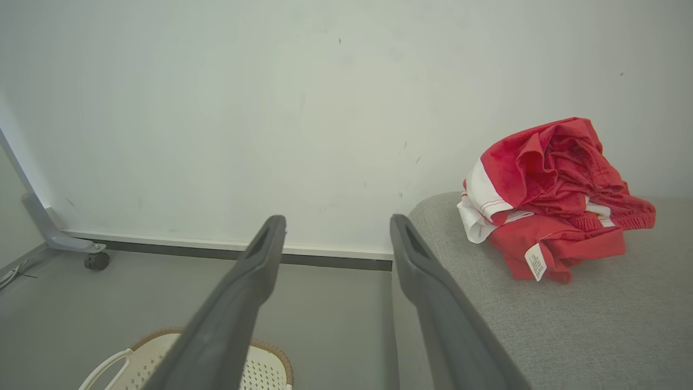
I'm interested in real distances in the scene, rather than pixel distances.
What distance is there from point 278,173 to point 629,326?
669 mm

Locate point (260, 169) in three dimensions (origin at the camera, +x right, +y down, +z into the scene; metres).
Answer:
(-0.225, -0.121, 0.687)

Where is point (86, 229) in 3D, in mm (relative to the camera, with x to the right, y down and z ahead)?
(-890, 48, 869)

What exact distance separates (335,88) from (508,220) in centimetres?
44.1

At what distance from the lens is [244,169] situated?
2.273 ft

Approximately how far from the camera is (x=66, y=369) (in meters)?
0.548

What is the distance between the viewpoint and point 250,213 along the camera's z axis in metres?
0.756

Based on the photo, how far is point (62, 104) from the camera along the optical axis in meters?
0.664

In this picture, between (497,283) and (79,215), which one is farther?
(79,215)

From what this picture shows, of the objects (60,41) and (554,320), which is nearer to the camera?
(554,320)

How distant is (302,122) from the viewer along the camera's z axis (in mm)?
616

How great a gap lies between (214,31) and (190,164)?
330mm

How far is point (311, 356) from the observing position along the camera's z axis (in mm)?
588

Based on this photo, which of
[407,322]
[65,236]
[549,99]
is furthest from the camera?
[65,236]

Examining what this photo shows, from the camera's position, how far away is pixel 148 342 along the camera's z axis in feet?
1.505

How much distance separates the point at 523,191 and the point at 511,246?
0.206ft

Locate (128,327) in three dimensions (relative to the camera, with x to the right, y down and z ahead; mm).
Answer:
(-552, 282, 647)

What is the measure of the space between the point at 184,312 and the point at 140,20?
69.4 cm

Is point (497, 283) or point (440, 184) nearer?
point (497, 283)

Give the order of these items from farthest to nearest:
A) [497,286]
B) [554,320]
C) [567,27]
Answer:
1. [567,27]
2. [497,286]
3. [554,320]

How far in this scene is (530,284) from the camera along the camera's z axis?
286 millimetres

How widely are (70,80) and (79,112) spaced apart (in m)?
0.078

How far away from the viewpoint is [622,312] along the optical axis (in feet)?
0.788
